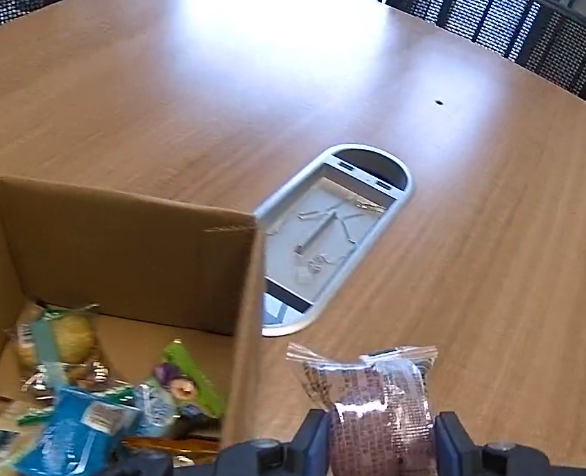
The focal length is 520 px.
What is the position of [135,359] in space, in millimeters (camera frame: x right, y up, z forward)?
(-95, -69, 289)

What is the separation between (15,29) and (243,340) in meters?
0.658

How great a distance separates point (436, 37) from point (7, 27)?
2.185 feet

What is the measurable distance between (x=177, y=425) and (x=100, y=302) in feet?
0.320

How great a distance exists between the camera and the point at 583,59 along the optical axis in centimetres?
84.1

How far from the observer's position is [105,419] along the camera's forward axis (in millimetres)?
213

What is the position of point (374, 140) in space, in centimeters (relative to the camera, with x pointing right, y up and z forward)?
(8.0, 10.0, 51.5)

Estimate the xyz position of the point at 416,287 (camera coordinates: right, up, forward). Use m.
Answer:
(0.092, -0.037, 0.378)

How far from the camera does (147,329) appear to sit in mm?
305

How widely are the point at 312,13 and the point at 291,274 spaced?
53.8cm

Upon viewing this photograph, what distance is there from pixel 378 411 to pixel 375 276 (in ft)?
0.791

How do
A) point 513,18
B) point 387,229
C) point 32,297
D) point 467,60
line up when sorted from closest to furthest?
point 32,297, point 387,229, point 467,60, point 513,18

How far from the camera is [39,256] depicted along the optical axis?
276 millimetres

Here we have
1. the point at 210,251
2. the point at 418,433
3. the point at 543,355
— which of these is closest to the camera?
the point at 418,433

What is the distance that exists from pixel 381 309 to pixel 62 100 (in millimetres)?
389

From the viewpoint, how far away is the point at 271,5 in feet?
2.475

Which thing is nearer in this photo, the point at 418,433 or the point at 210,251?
the point at 418,433

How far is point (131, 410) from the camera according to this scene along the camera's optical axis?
231 mm

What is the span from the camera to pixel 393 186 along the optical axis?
461 millimetres

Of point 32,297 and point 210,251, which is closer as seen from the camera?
point 210,251

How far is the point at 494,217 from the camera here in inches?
18.13

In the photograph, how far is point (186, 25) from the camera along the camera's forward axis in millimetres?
653
